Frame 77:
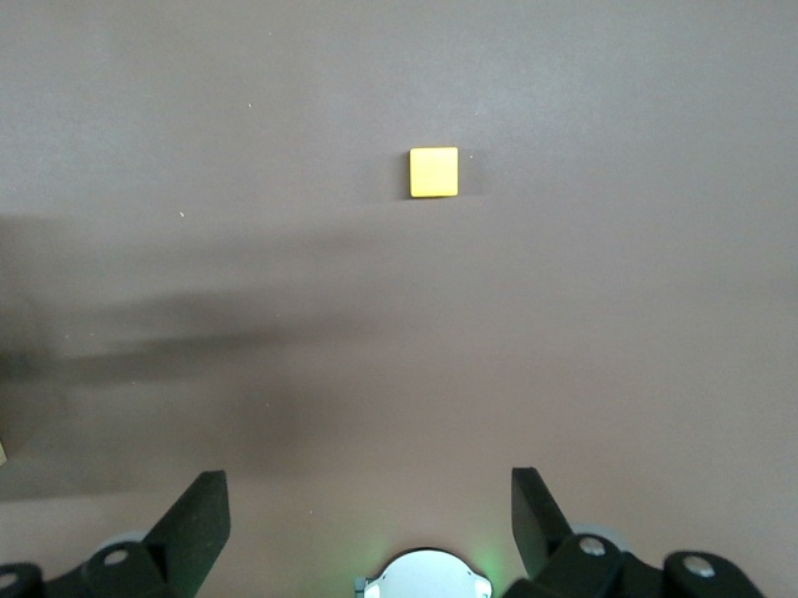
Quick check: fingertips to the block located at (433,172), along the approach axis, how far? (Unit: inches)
14.6 in.
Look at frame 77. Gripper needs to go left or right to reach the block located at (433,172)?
Right.
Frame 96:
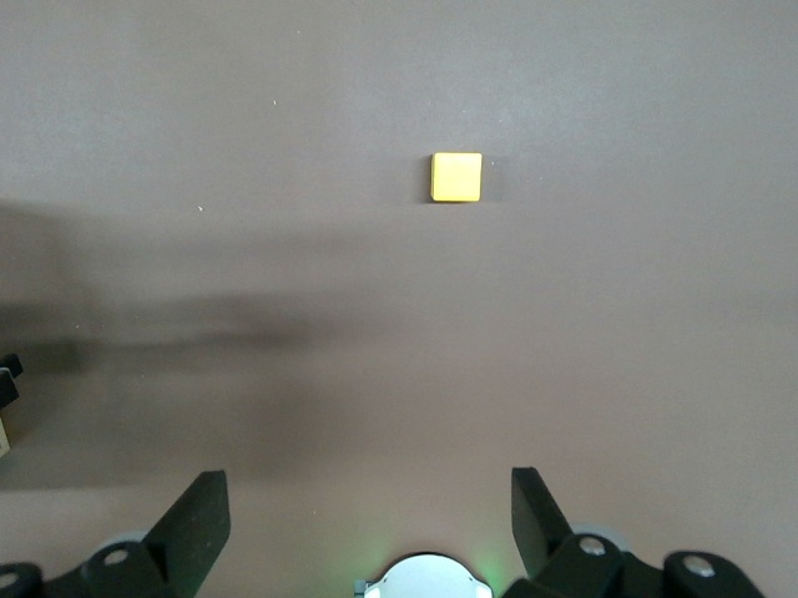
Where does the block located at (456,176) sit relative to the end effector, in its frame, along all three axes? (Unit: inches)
Right by 2.9 in, up by 6.0 in, forward by 14.6 in.
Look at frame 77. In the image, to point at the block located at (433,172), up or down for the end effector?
Up.
